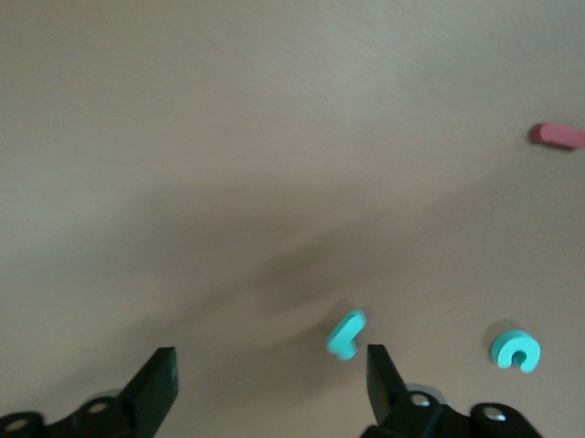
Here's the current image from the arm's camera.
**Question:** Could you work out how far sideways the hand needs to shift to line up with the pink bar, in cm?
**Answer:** right 14.1

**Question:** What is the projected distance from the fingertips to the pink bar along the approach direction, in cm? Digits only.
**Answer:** 2.3

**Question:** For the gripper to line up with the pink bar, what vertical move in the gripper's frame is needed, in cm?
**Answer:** up 10.5

